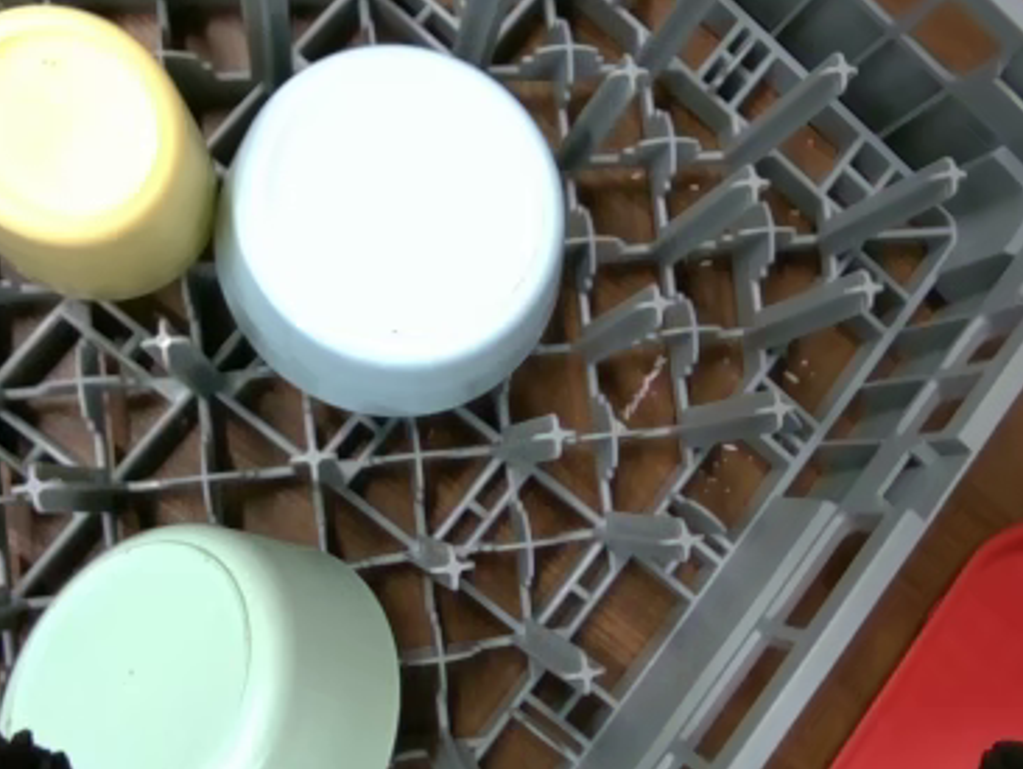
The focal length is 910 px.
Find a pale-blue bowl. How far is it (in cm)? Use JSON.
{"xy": [395, 227], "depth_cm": 26.8}
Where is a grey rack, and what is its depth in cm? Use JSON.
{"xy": [940, 278], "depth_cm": 38.7}
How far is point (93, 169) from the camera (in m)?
0.223
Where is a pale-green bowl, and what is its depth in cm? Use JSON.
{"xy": [199, 722], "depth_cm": 23.2}
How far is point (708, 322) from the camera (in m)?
0.380
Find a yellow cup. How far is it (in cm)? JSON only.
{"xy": [68, 141], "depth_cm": 22.0}
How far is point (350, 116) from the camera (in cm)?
26.6
